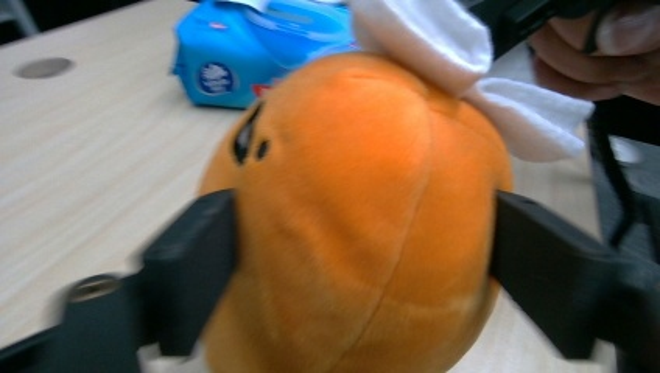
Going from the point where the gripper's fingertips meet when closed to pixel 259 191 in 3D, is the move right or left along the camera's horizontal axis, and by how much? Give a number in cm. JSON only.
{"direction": "left", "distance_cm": 2.6}

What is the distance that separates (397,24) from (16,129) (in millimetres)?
334

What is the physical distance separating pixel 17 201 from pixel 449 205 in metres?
0.27

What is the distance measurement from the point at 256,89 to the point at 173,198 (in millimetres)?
114

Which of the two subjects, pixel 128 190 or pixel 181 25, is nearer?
pixel 128 190

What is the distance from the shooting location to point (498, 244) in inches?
3.28

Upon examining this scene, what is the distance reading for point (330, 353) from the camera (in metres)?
0.08

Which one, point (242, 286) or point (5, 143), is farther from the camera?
point (5, 143)

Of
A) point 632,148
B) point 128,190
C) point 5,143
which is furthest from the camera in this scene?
point 632,148

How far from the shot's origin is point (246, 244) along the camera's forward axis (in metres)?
0.08

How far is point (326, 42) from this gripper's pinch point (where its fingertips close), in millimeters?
202

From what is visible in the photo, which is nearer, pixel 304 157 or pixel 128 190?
pixel 304 157

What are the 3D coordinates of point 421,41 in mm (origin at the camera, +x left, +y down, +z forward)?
(-22, -35, 82)

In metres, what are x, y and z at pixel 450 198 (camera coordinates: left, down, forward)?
(-0.029, 0.003, 0.082)

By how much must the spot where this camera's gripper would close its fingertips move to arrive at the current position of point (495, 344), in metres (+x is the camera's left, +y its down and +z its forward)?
(-0.074, 0.072, 0.055)

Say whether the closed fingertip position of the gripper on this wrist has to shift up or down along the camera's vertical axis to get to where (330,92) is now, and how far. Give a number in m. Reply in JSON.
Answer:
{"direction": "up", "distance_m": 0.030}

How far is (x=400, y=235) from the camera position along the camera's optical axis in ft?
0.26

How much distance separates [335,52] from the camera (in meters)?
0.27

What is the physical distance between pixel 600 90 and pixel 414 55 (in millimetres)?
137

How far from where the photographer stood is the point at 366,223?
77 mm

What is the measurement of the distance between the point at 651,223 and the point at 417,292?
1.42m

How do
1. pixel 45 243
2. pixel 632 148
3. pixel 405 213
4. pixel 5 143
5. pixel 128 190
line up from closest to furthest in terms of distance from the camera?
pixel 405 213, pixel 45 243, pixel 128 190, pixel 5 143, pixel 632 148

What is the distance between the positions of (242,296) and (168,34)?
1.452ft

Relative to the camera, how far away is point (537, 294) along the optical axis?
0.07m

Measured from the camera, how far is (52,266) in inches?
7.41

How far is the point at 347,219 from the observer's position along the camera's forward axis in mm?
77

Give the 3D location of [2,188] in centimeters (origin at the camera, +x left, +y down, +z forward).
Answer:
(22.3, 0.1, 22.8)
